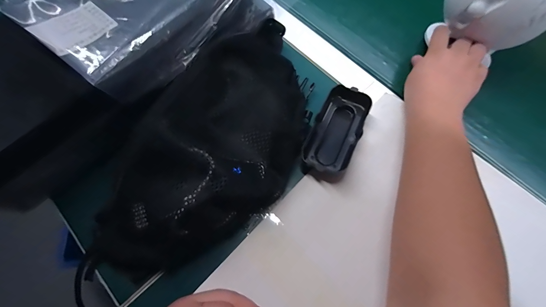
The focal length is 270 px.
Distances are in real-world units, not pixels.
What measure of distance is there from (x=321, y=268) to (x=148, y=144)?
8.16 inches

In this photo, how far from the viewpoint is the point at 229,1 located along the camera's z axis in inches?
11.41

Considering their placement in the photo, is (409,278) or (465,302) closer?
(465,302)

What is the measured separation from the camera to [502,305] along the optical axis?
17.8cm

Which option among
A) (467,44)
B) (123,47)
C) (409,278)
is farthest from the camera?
(467,44)

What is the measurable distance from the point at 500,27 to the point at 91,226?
477mm

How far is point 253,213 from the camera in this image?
0.292 meters

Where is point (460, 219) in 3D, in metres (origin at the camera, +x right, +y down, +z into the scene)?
(0.146, 0.051, 0.212)

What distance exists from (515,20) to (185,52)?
347 millimetres

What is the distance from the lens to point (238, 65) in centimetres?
28.3

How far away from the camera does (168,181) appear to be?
0.841 ft

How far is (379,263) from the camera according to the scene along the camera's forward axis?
264 millimetres

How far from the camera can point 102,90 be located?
0.803 ft

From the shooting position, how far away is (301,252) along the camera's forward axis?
28.3 cm

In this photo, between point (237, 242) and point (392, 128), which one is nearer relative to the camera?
point (237, 242)

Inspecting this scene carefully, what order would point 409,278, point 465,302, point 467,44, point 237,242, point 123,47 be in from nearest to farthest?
point 465,302 → point 409,278 → point 123,47 → point 237,242 → point 467,44

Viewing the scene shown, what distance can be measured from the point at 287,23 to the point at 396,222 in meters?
0.275

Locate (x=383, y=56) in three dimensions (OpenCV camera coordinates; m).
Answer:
(0.155, -0.136, 0.381)

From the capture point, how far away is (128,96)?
10.64 inches

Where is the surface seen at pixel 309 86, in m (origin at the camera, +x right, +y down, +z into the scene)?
(0.047, -0.085, 0.346)

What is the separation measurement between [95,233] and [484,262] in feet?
1.103

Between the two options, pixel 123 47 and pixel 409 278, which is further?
pixel 123 47

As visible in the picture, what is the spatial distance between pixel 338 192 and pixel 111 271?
24.6 centimetres
